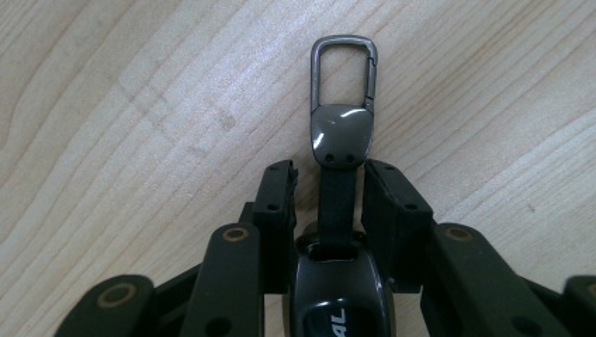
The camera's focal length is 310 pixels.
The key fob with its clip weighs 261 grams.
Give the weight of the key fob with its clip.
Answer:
261 grams
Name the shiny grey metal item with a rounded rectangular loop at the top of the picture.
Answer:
It is a carabiner-style clip.
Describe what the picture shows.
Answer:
A black gripper is positioned around a glossy dark key fob with a strap and metal clip, lying on a light wood-grain surface.
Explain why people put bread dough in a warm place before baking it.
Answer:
Warmth helps the yeast work so that the dough rises.
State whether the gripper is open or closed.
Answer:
Partly open, around the strap.
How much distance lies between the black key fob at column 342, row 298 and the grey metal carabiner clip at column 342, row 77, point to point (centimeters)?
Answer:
7.0 centimetres
